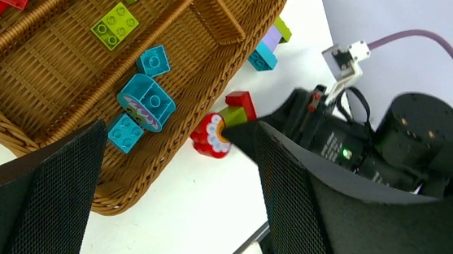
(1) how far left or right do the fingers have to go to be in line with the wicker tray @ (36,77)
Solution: 15 cm to the left.
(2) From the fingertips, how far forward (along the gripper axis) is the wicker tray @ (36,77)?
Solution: Approximately 13 cm.
